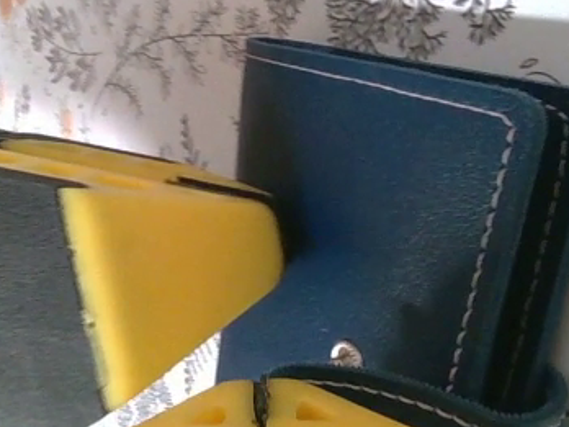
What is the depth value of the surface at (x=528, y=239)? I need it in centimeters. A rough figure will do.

It's roughly 9cm from the lens.

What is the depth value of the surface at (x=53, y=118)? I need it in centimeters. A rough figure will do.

It's roughly 31cm from the lens.

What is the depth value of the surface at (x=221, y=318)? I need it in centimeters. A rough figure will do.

It's roughly 11cm from the lens.

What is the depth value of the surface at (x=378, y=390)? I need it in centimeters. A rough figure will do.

It's roughly 9cm from the lens.

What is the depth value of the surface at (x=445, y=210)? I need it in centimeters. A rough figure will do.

It's roughly 10cm from the lens.

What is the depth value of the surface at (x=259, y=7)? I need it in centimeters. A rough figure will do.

It's roughly 15cm from the lens.

